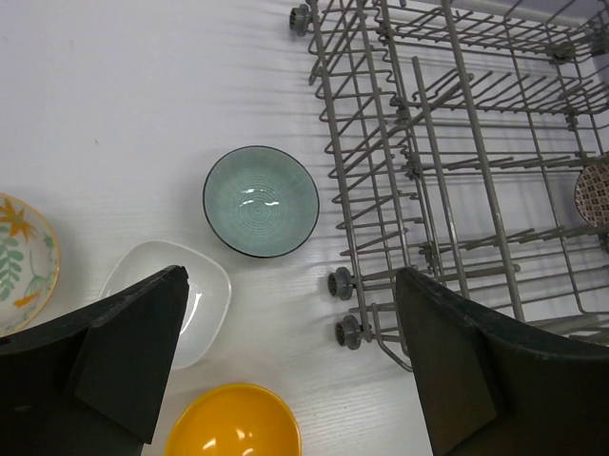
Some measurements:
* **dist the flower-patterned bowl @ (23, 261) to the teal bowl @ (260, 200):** 22.0 cm
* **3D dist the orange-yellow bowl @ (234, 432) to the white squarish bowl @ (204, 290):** 13.2 cm
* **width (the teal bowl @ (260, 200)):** 11.3 cm
